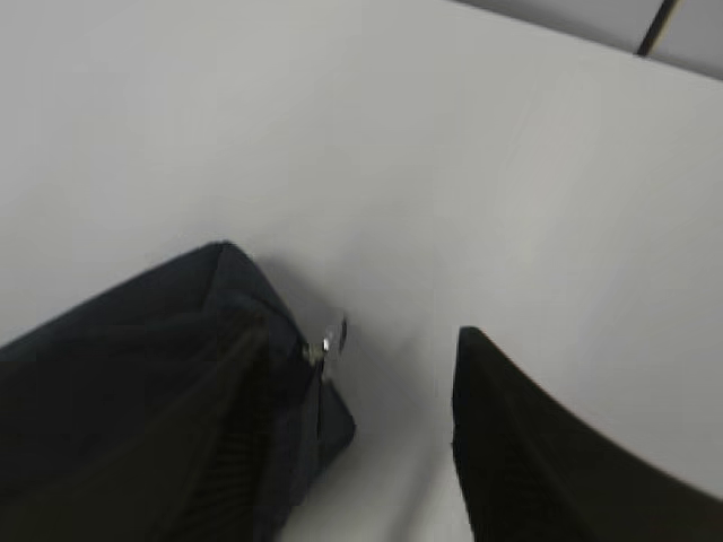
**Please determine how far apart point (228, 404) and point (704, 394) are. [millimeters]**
278 millimeters

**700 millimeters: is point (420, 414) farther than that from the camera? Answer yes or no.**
no

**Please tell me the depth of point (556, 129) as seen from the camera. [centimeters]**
33.6 centimeters

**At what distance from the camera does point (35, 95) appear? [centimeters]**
39.9 centimeters

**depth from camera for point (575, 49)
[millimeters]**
349 millimeters

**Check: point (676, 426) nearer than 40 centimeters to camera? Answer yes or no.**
yes

